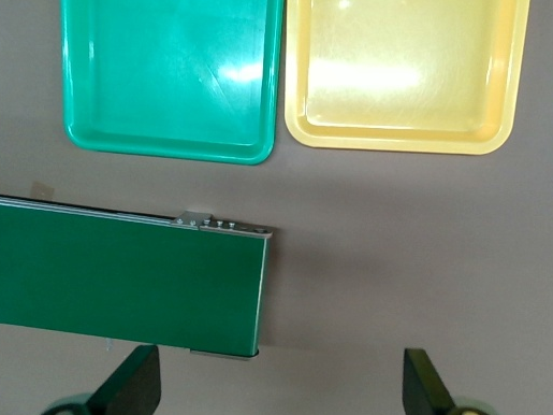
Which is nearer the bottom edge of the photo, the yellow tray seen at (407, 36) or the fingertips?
the fingertips
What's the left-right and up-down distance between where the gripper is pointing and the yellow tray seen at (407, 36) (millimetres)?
125 mm right; 221 mm up
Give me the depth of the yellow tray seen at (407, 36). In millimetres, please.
486 mm
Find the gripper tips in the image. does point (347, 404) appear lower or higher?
lower
